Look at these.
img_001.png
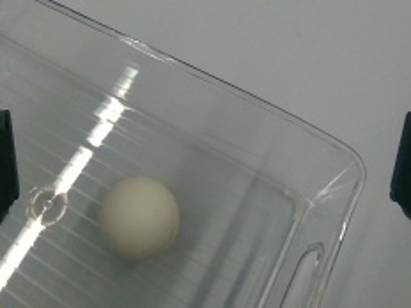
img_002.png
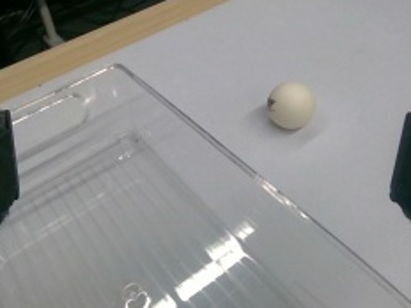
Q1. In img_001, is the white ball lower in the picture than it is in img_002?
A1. yes

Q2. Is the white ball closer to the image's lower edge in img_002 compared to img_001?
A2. no

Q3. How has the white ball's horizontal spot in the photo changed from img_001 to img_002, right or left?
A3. right

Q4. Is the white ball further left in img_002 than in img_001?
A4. no

